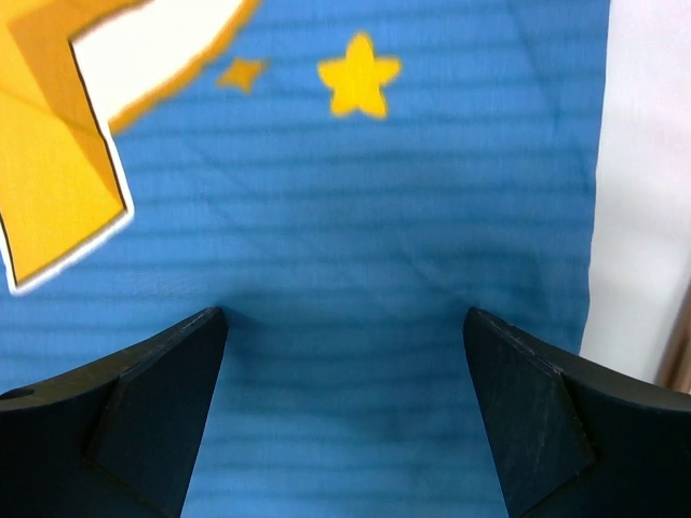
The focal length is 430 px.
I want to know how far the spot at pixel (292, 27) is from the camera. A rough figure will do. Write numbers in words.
Fourteen centimetres.
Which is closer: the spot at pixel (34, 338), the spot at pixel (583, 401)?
The spot at pixel (583, 401).
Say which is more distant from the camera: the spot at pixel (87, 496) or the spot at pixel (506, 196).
The spot at pixel (506, 196).
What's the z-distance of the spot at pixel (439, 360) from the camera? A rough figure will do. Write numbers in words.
Fifteen centimetres.
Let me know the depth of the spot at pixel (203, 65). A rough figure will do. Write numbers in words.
Fifteen centimetres.
